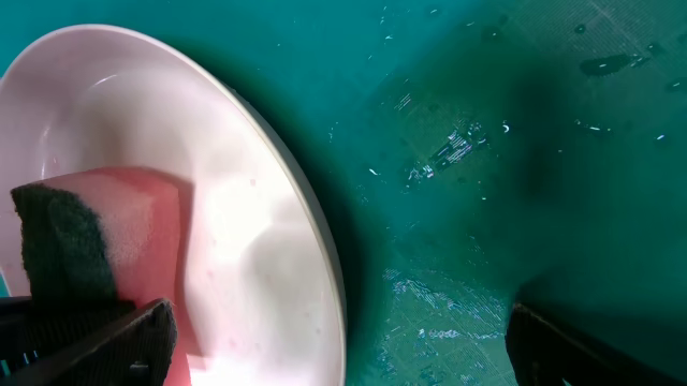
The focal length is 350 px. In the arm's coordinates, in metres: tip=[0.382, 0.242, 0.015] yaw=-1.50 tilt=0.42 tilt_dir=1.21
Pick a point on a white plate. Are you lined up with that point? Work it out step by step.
White plate: pixel (111, 102)
Spot straight below the gripper: (364, 282)
Gap right in the picture ≈ -0.112 m
Gap up in the picture ≈ 0.057 m
Picture right, in the arm's axes = (cos(yaw), sin(yaw)) = (cos(-1.50), sin(-1.50)) = (0.071, -0.997)
Picture up, in the arm's axes = (-sin(yaw), cos(yaw)) = (0.997, 0.071)
Move = gap right × picture right + gap up × picture up = -0.112 × (0.071, -0.997) + 0.057 × (0.997, 0.071) = (0.049, 0.116) m
New position = tip + move = (0.382, 0.242) + (0.049, 0.116) = (0.431, 0.358) m
Length of the move = √(0.049² + 0.116²) = 0.126 m
Lined up (within 0.02 m)? 0.126 ≥ 0.02, so no
